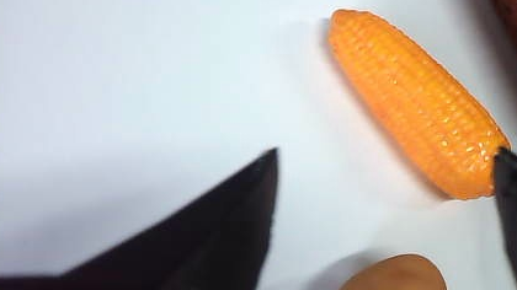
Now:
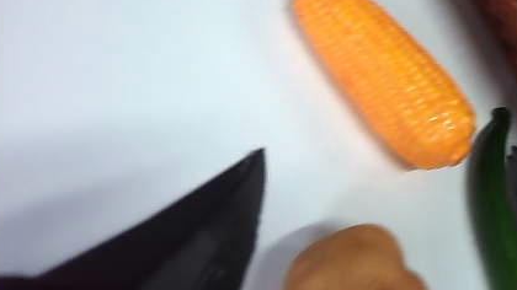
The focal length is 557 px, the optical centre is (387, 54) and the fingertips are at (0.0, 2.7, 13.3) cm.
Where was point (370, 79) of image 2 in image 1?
[406, 111]
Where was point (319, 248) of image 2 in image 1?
[362, 278]
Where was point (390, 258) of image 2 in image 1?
[433, 288]
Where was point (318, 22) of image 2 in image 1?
[353, 56]
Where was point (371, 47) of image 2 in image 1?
[405, 80]
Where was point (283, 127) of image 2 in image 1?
[317, 158]
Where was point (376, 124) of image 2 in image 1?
[412, 155]
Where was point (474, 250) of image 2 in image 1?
[513, 280]
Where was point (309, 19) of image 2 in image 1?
[345, 53]
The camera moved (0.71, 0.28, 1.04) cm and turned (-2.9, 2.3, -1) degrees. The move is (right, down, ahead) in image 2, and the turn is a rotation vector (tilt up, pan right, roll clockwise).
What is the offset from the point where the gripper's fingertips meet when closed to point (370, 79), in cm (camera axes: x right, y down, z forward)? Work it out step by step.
In image 1: (406, 111)
Lens distortion: small
Without the rotation = (406, 111) rotated by (2.9, -2.3, 1) degrees = (383, 83)
Parallax in x = 383 - 370 = 13 px
Pixels from centre = 383 - 387 = -4 px
Depth = (focal length * move right - pixels from centre * move ahead) / parallax = (557 * 0.71 - (-4) * 1.04) / 13 = (395.47 - (-4.16)) / 13 = 399.63 / 13 = 30.7 cm
Right of the camera = (x - centre x) * depth / focal length = (370 - 387) * 30.7 / 557 = -0.9 cm
Down from the camera = (y - centre y) * depth / focal length = (79 - 54) * 30.7 / 557 = 1.4 cm
From the fingertips = (right, down, depth) - fingertips = (-0.9, 1.4, 30.7) - (0.0, 2.7, 13.3) = (-0.9, -1.3, 17.4) cm
Would the fingertips close on that exact spot? no
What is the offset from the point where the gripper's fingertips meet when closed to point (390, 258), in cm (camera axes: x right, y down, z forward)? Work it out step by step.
In image 1: (433, 288)
Lens distortion: small
Without the rotation = (433, 288) rotated by (2.9, -2.3, 1) degrees = (406, 256)
Parallax in x = 406 - 390 = 16 px
Pixels from centre = 406 - 387 = 19 px
Depth = (focal length * move right - pixels from centre * move ahead) / parallax = (557 * 0.71 - 19 * 1.04) / 16 = (395.47 - 19.76) / 16 = 375.71 / 16 = 23.5 cm
Right of the camera = (x - centre x) * depth / focal length = (390 - 387) * 23.5 / 557 = 0.1 cm
Down from the camera = (y - centre y) * depth / focal length = (258 - 54) * 23.5 / 557 = 8.6 cm
From the fingertips = (right, down, depth) - fingertips = (0.1, 8.6, 23.5) - (0.0, 2.7, 13.3) = (0.1, 5.9, 10.2) cm
Would the fingertips close on that exact spot? no
